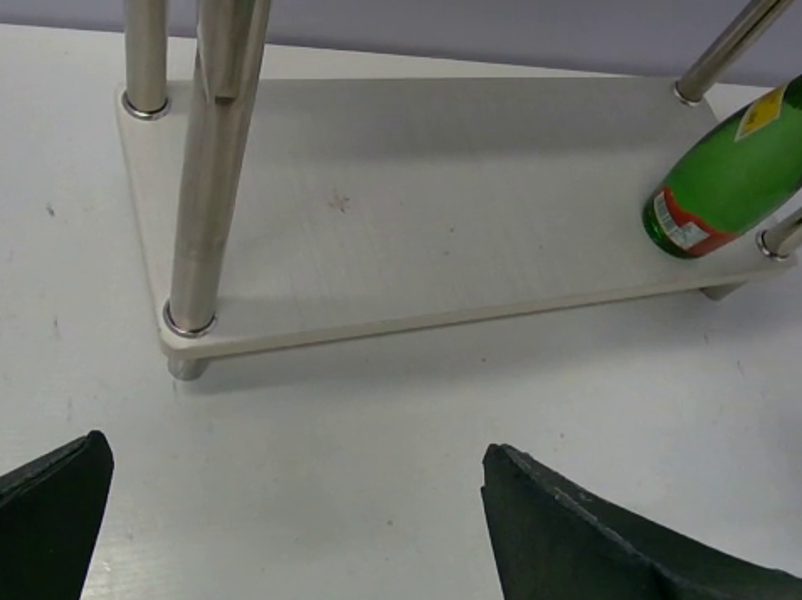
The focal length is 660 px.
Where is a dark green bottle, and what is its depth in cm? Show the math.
Pixel: (750, 163)
Edges: (735, 114), (795, 191)
Apparent size = √((795 − 735)² + (191 − 114)²) = 98 px
Real size ≈ 6.3 cm
Distance from the camera = focal length × real size ÷ apparent size = 660 × 6.3 ÷ 98 = 42.4 cm
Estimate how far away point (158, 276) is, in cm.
37.6
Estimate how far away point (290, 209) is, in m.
0.42
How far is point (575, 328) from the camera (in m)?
0.52
